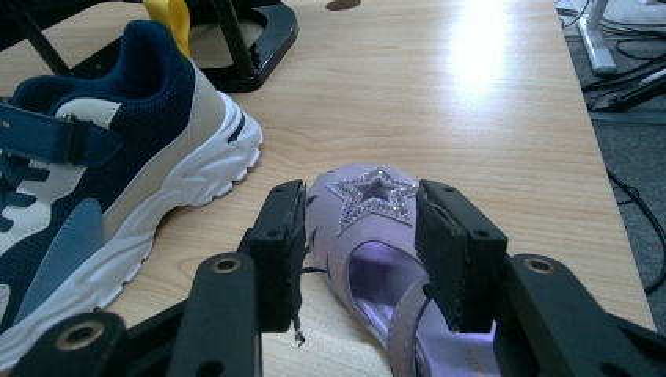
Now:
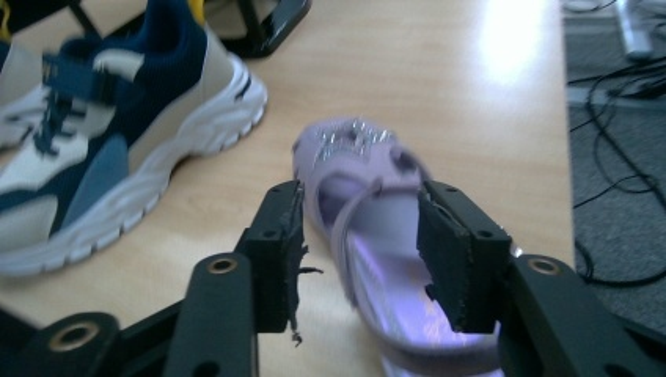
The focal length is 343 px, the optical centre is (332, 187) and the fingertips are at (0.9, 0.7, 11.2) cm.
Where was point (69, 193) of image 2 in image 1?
[27, 274]
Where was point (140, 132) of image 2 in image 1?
[118, 191]
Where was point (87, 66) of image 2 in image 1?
[49, 115]
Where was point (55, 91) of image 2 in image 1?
[7, 149]
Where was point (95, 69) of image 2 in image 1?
[59, 117]
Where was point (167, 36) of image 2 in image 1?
[147, 74]
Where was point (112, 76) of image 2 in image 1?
[81, 124]
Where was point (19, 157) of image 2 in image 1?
out of view
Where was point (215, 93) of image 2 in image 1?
[206, 137]
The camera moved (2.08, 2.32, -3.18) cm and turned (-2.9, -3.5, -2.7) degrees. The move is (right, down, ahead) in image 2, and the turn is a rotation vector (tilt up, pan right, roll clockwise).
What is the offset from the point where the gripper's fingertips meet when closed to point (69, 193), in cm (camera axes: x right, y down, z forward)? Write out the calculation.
In image 1: (27, 274)
Lens distortion: small
With the camera's turn undone = (27, 274) rotated by (2.9, 3.5, 2.7) degrees = (62, 239)
Shift in y = 239 − 193 = 46 px
Pixels from centre = 239 − 187 = 52 px
Depth = (focal length × move down − pixels from centre × move ahead) ÷ shift = (343 × 2.32 − 52 × (-3.18)) ÷ 46 = (795.76 − (-165.36)) ÷ 46 = 961.12 ÷ 46 = 20.9 cm
Right of the camera ≈ -16.2 cm
Down from the camera ≈ 0.4 cm
From the fingertips = (right, down, depth) − fingertips = (-16.2, 0.4, 20.9) − (0.9, 0.7, 11.2) = (-17.1, -0.3, 9.7) cm
Between the fingers? no
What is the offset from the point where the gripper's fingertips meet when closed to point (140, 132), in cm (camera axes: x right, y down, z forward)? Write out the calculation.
In image 1: (118, 191)
Lens distortion: small
With the camera's turn undone = (118, 191) rotated by (2.9, 3.5, 2.7) degrees = (146, 165)
Shift in y = 165 − 132 = 33 px
Pixels from centre = 165 − 187 = -22 px
Depth = (focal length × move down − pixels from centre × move ahead) ÷ shift = (343 × 2.32 − (-22) × (-3.18)) ÷ 33 = (795.76 − 69.96) ÷ 33 = 725.8 ÷ 33 = 22.0 cm
Right of the camera = (x − centre x) × depth ÷ focal length = (140 − 332) × 22.0 ÷ 343 = -12.3 cm
Down from the camera = (y − centre y) × depth ÷ focal length = (132 − 187) × 22.0 ÷ 343 = -3.5 cm
From the fingertips = (right, down, depth) − fingertips = (-12.3, -3.5, 22.0) − (0.9, 0.7, 11.2) = (-13.2, -4.2, 10.8) cm
Between the fingers? no
